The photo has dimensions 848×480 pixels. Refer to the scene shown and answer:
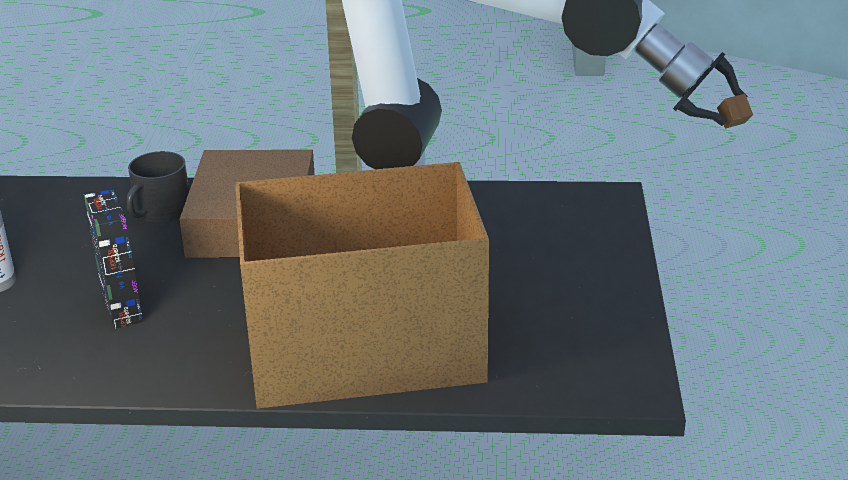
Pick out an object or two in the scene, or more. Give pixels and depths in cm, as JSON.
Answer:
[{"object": "mug", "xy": [157, 186], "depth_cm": 197.4}]

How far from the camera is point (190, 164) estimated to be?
3629 millimetres

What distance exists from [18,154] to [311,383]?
2375 millimetres

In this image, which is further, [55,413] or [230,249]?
[230,249]

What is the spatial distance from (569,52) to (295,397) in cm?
282.8

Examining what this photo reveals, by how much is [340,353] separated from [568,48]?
9.363 feet

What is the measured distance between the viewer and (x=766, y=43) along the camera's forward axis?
410.9 cm

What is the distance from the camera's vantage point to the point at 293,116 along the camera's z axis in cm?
387.6

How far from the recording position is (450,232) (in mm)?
1754

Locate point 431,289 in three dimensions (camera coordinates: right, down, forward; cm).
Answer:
(0.9, 6.1, 156.1)

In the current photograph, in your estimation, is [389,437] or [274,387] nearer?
[274,387]

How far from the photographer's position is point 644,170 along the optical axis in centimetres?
355.1

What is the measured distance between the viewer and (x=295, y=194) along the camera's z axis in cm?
168.5

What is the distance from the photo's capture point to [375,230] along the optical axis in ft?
5.688

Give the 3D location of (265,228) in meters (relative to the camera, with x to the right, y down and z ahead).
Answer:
(-0.213, -0.015, 1.705)

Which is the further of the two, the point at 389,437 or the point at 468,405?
the point at 389,437

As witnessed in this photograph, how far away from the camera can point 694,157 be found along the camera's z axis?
11.843 ft

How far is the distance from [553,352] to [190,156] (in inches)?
85.72
